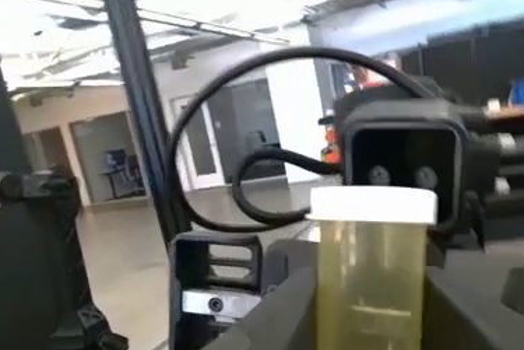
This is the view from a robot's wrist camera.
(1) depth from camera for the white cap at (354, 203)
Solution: Around 0.094 m.
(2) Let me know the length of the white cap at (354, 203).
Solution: Around 0.026 m.
